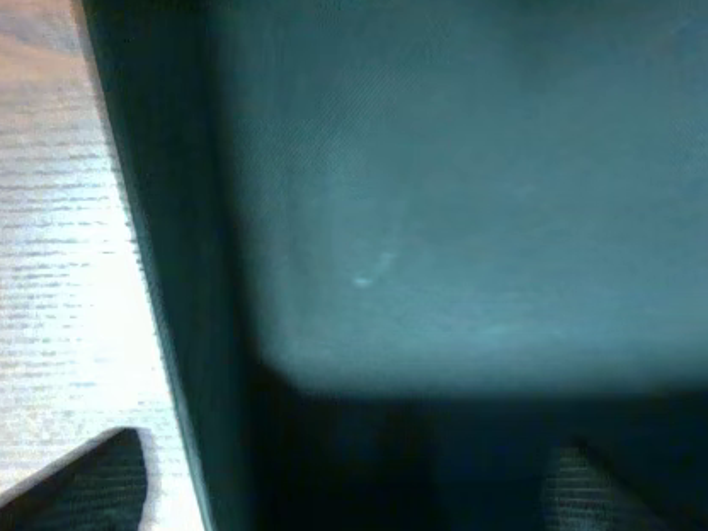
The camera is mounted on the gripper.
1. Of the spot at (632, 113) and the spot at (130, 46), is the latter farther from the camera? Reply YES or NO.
NO.
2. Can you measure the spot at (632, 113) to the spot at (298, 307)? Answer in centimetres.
11.4 cm.
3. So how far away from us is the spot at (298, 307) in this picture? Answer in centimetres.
17.5 cm.
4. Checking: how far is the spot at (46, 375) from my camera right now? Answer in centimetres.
18.0 cm.
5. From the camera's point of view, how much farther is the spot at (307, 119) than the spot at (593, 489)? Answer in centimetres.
6.3 cm.
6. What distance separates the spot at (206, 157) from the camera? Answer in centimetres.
14.2 cm.
